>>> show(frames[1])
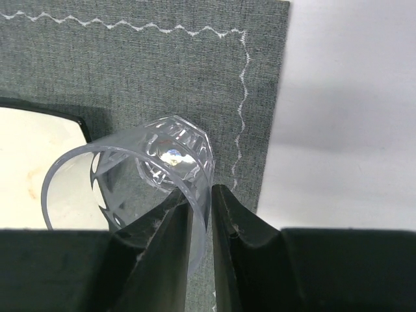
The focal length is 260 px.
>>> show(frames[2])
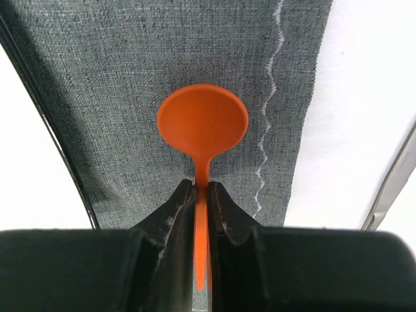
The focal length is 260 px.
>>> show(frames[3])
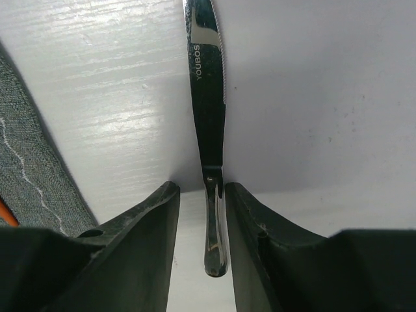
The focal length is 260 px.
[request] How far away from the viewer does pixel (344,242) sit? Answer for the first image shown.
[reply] around 33 millimeters
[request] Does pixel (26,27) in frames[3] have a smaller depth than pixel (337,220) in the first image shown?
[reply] yes
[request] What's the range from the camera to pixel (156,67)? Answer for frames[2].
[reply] around 113 millimeters
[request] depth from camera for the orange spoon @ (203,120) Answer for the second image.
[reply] around 112 millimeters
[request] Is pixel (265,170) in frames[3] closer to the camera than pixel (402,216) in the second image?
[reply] yes
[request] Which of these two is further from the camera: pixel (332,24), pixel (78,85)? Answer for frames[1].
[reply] pixel (78,85)
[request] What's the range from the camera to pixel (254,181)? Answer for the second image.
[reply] around 166 millimeters
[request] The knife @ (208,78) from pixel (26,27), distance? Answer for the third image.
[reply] around 80 millimeters
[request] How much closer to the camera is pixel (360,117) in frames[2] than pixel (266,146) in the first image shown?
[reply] 54 millimeters
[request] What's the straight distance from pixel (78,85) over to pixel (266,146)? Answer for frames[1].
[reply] around 166 millimeters
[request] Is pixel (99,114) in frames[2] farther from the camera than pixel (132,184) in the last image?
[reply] no
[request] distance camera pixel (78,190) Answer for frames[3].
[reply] around 152 millimeters
